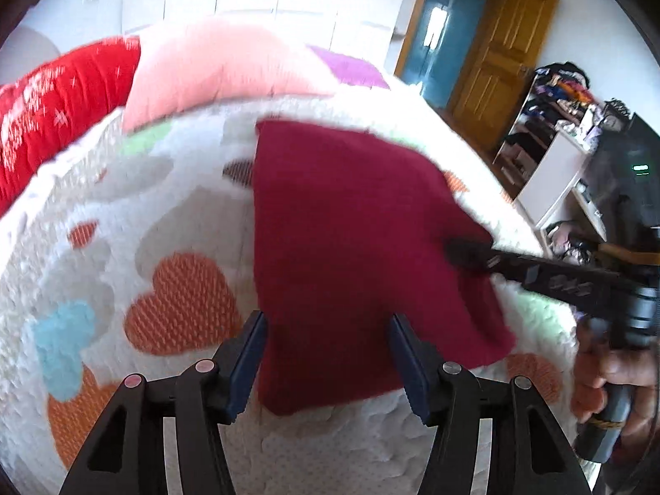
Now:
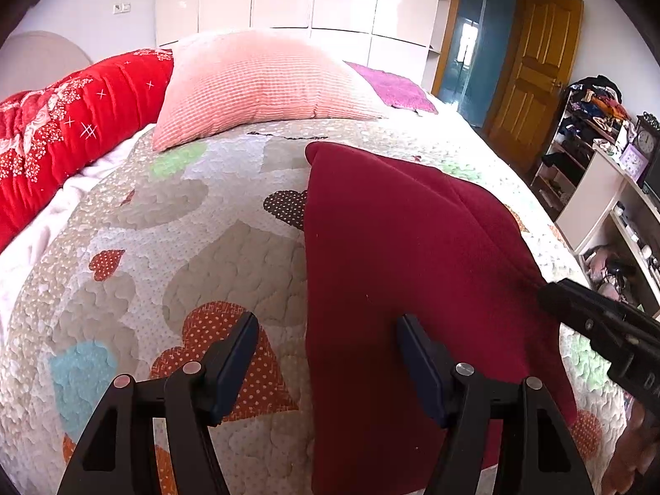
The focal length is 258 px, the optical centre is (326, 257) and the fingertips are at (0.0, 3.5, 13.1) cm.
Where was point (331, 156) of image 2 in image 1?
[280, 129]
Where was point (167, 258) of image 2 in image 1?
[138, 222]
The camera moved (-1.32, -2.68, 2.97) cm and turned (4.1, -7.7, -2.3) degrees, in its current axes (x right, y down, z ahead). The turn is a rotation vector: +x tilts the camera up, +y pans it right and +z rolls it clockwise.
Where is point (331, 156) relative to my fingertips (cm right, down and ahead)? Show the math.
In image 1: (280, 129)
Lens distortion: too large to triangulate
Depth ≈ 20.5 cm
Right of the camera ≈ 0.4 cm
Down from the camera ≈ -8.5 cm
From the fingertips = (right, down, depth) − fingertips = (0.4, -8.5, 20.5) − (0.0, 3.5, 13.1) = (0.4, -12.0, 7.4) cm
Would the fingertips close on that exact spot? no
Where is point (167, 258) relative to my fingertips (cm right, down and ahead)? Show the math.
In image 1: (138, 222)
Lens distortion: too large to triangulate
Depth ≈ 19.6 cm
Right of the camera ≈ -14.0 cm
Down from the camera ≈ 0.1 cm
From the fingertips = (right, down, depth) − fingertips = (-14.0, 0.1, 19.6) − (0.0, 3.5, 13.1) = (-14.0, -3.4, 6.5) cm
Would the fingertips close on that exact spot? no
